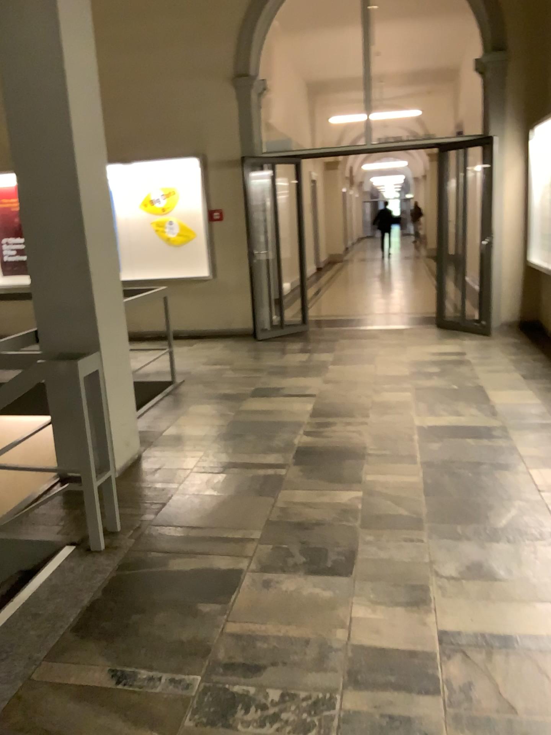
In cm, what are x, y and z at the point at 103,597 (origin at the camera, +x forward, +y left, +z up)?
(248, 69, -93)

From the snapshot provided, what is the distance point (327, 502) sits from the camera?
3.18 meters

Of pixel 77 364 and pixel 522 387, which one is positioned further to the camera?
pixel 522 387

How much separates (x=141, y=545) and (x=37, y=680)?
0.86 metres

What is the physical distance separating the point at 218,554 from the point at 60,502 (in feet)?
3.37

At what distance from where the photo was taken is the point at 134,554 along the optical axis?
278cm

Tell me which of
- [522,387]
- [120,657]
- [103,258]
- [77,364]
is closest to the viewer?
[120,657]

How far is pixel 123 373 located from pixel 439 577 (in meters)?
2.23

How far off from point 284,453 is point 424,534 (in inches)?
48.9

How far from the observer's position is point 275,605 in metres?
2.36

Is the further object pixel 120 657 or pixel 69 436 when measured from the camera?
pixel 69 436

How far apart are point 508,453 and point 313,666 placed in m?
2.11

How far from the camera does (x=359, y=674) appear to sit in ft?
6.51

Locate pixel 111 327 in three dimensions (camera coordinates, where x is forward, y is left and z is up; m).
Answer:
(3.74, 0.99, 0.23)

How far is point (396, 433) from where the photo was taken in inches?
161

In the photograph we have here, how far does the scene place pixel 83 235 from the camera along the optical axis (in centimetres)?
336

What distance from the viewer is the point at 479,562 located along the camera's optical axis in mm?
2561

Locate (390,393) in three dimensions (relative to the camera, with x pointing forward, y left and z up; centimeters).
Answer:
(494, -90, -22)

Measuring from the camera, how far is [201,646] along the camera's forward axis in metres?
2.16

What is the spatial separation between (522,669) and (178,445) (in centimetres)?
266

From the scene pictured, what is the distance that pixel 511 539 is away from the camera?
2.73 metres

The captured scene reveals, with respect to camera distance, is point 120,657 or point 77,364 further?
point 77,364

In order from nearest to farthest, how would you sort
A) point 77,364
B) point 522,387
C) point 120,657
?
point 120,657, point 77,364, point 522,387
